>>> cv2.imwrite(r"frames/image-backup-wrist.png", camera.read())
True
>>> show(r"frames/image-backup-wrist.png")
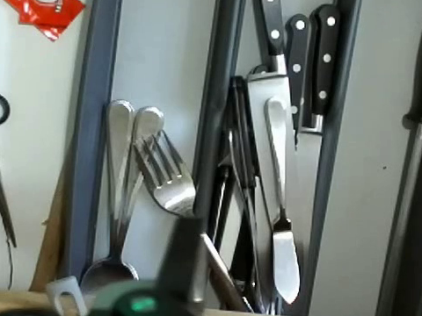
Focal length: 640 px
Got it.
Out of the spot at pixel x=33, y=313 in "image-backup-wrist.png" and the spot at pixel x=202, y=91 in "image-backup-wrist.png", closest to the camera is the spot at pixel x=33, y=313 in "image-backup-wrist.png".
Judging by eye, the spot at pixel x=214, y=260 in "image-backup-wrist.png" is 603 mm from the camera.
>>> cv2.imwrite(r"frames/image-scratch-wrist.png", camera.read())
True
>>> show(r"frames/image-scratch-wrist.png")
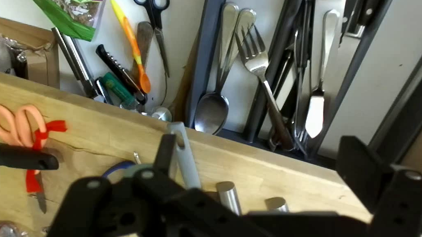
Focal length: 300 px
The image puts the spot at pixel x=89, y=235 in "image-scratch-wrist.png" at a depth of 84 mm.
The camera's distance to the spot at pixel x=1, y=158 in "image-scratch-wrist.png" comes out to 390 mm.
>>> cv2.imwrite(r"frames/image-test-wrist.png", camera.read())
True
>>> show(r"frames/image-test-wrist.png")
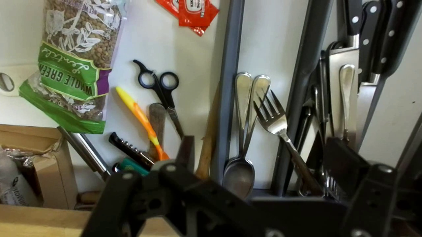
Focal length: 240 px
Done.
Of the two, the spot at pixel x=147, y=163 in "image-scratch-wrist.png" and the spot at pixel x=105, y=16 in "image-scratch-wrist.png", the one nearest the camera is the spot at pixel x=147, y=163 in "image-scratch-wrist.png".
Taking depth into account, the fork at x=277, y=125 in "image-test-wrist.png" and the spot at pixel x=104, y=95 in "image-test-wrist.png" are 264 mm apart.
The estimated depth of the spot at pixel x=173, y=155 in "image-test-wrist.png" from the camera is 433 mm.
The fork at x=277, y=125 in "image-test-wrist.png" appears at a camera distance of 379 mm.
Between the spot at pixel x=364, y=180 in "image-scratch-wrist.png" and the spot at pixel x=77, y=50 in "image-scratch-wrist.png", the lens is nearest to the spot at pixel x=364, y=180 in "image-scratch-wrist.png".
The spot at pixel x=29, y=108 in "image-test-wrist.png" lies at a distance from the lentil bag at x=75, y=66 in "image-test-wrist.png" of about 166 mm.
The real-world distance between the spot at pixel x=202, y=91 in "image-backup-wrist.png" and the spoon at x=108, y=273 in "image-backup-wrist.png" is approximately 189 mm.
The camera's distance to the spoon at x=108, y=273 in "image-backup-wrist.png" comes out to 601 mm.
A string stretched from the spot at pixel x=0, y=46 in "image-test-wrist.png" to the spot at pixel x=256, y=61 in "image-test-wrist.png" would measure 377 mm.
